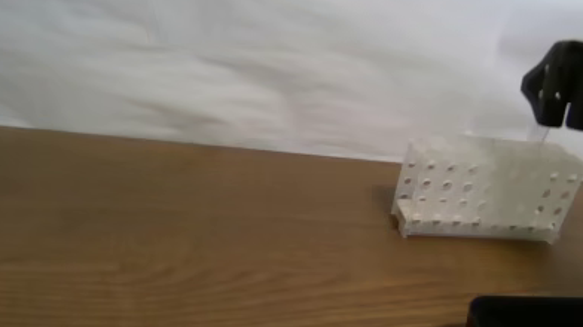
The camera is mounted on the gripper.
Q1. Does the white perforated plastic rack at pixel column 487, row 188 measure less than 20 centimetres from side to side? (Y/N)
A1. Y

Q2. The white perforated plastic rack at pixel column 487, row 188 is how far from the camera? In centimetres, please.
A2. 48.6 centimetres

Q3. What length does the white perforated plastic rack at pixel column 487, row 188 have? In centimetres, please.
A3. 18.5 centimetres

